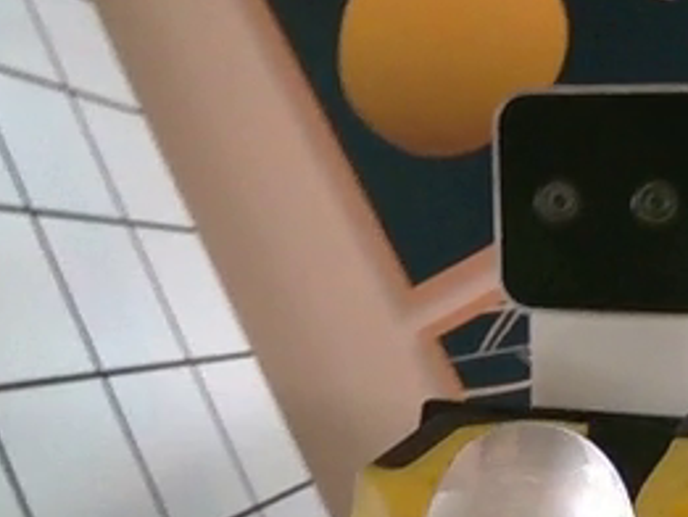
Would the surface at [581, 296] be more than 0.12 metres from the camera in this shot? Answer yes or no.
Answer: Yes.
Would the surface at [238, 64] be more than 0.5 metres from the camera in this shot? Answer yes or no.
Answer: Yes.
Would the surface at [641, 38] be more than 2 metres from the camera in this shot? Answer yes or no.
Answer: No.
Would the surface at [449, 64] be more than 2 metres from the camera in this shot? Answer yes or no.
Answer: No.
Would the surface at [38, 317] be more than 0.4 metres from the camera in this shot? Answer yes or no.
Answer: Yes.
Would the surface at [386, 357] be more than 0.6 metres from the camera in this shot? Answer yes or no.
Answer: Yes.
